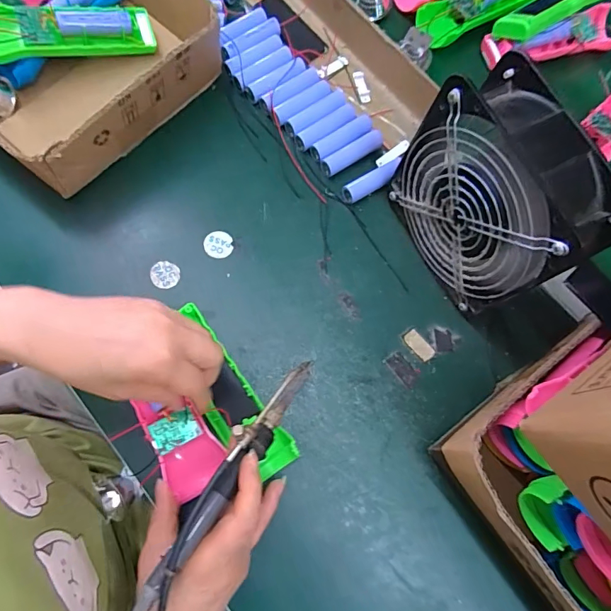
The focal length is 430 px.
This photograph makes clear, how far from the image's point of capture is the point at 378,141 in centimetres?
44.2

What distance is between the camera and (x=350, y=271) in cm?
40.6

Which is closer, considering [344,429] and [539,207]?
[539,207]

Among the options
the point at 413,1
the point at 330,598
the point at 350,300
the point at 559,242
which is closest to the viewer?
the point at 559,242

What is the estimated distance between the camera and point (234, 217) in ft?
1.353

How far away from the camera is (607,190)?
292mm

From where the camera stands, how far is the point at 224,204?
41.5cm

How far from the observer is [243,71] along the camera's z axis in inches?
17.56

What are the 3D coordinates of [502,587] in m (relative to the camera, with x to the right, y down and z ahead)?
(0.157, 0.227, 0.338)

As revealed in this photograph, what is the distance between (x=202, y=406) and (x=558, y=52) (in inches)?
21.23

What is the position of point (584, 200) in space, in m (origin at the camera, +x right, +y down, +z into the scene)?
(0.179, -0.067, 0.295)

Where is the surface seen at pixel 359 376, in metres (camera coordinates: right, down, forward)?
(0.047, 0.064, 0.378)

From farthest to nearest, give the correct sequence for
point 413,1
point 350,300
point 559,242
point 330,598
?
1. point 413,1
2. point 350,300
3. point 330,598
4. point 559,242

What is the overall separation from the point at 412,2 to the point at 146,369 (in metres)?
0.517

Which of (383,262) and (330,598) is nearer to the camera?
(330,598)

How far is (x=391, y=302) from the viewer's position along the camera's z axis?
402 millimetres

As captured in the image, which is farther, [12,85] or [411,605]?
[12,85]

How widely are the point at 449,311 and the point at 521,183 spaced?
0.481 ft

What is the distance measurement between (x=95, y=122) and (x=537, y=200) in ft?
1.086

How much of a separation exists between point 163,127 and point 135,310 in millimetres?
260

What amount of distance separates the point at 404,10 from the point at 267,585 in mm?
602

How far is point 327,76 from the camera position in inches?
18.21

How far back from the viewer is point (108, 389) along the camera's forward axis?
0.248 m
